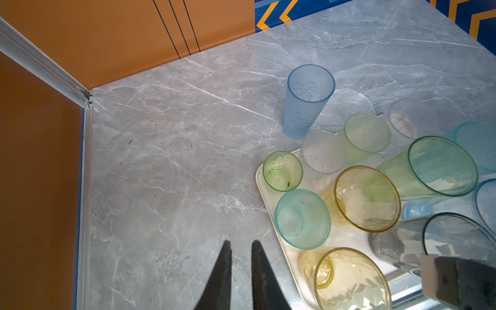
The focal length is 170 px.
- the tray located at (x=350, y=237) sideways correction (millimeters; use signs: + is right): 215
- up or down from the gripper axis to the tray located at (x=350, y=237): down
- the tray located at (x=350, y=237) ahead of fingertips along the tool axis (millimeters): 170
